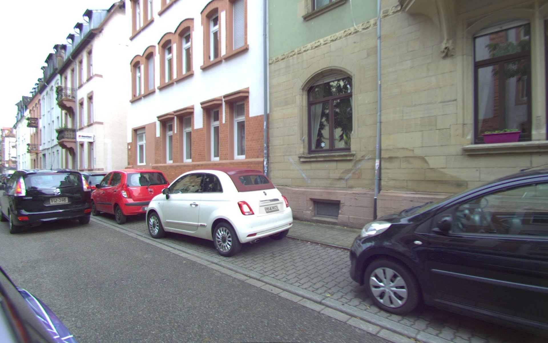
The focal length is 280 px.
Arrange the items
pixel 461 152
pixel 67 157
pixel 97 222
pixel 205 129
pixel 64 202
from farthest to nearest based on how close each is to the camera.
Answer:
1. pixel 67 157
2. pixel 205 129
3. pixel 97 222
4. pixel 64 202
5. pixel 461 152

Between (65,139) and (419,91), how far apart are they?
27.6 metres

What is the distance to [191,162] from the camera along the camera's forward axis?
11503 mm

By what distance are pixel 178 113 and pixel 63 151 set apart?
2336 centimetres

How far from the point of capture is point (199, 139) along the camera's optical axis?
36.5 feet

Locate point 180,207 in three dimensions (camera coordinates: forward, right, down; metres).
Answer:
(5.54, -1.74, 0.69)

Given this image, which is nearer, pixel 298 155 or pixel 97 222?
pixel 298 155

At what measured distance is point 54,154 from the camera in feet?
101

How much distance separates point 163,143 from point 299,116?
8.23 m

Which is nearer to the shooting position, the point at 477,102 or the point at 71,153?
the point at 477,102

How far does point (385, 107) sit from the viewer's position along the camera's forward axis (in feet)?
19.5

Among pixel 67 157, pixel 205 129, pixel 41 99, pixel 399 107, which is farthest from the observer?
pixel 41 99

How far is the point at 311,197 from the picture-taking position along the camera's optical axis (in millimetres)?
7420

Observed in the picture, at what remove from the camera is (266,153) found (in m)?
8.50

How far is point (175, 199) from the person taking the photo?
226 inches

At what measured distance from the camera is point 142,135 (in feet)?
50.8

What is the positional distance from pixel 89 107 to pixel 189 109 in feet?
51.2

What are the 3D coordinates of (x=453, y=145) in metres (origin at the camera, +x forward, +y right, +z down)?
(5.06, 3.27, -0.44)

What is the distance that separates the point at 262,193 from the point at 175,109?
8856 millimetres

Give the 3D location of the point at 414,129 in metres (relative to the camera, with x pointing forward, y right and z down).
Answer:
(5.56, 2.82, -0.78)

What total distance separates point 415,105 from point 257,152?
185 inches

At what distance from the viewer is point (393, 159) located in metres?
5.81
